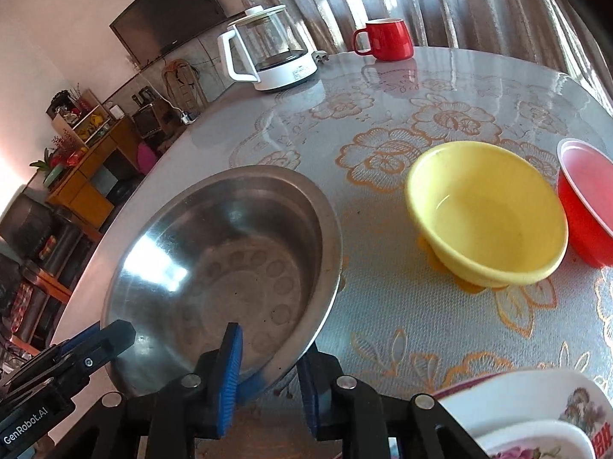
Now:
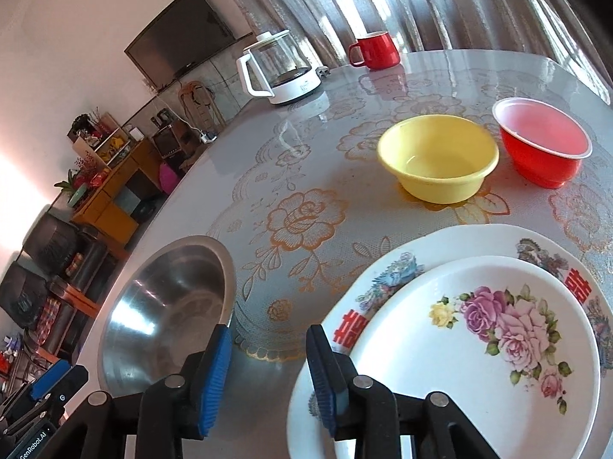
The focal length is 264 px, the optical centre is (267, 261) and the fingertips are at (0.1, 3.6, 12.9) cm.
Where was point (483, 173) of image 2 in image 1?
[546, 272]
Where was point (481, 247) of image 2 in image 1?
[535, 399]
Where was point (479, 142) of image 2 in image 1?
[539, 199]
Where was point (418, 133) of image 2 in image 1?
[457, 165]
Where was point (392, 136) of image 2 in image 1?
[424, 167]
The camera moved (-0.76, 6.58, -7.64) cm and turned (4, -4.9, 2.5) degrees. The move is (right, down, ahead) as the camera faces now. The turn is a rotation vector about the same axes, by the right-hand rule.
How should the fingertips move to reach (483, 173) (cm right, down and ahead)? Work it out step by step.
Same point in image 1: (546, 272)
Lens distortion: too large to triangulate
Depth ≈ 13.6 cm
Right of the camera ≈ 15.8 cm
Down from the camera ≈ -6.5 cm
Offset = (right, down, depth) - fingertips = (15.8, -6.5, 13.6) - (0.1, 3.6, 12.9) = (15.7, -10.1, 0.7) cm
Between the fingers? no
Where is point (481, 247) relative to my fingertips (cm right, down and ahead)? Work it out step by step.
Same point in image 1: (535, 399)
Lens distortion: too large to triangulate
Depth ≈ 11.7 cm
Right of the camera ≈ 12.5 cm
Down from the camera ≈ -0.9 cm
Offset = (right, down, depth) - fingertips = (12.5, -0.9, 11.7) - (0.1, 3.6, 12.9) = (12.4, -4.5, -1.2) cm
Between the fingers? no
